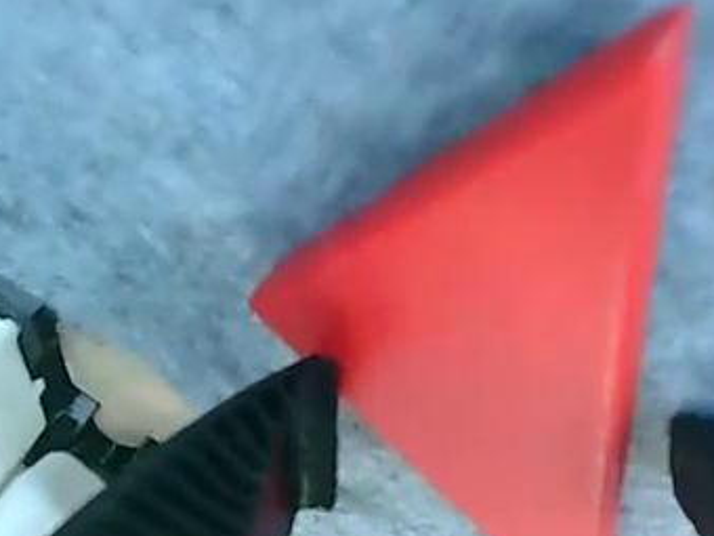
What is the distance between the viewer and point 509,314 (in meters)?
0.106

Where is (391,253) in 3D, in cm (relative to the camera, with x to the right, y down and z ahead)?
(0.4, -0.2, 10.8)

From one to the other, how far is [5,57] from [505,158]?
2.56 inches

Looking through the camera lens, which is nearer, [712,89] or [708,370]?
[712,89]

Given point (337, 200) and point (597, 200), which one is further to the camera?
point (337, 200)

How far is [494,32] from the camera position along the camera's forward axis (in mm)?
88

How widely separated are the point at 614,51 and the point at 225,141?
0.049 m

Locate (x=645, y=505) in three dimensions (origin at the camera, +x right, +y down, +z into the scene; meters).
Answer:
(0.039, 0.032, 0.130)

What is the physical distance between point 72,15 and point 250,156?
2.5 centimetres

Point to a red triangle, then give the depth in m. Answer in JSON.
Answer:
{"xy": [515, 326], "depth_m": 0.107}

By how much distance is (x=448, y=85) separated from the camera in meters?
0.094

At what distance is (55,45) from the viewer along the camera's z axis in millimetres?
113

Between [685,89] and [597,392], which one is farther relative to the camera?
[597,392]

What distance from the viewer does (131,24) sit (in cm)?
10.5

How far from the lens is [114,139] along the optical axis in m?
0.121

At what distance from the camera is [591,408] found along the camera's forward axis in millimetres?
111

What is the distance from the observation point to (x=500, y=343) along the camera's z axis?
0.110 metres
